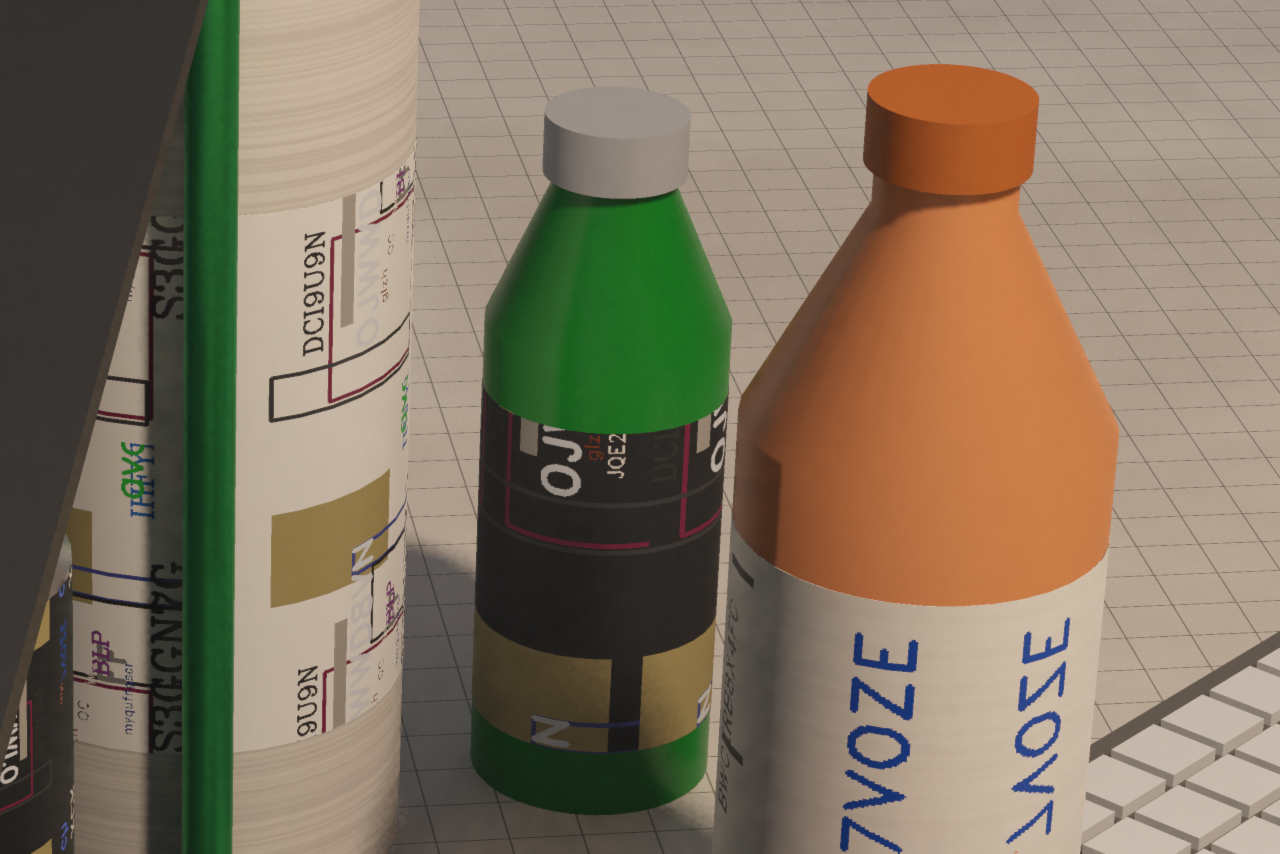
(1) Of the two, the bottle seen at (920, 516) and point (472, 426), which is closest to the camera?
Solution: bottle seen at (920, 516)
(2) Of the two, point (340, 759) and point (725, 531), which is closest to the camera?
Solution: point (340, 759)
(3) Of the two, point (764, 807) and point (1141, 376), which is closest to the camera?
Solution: point (764, 807)
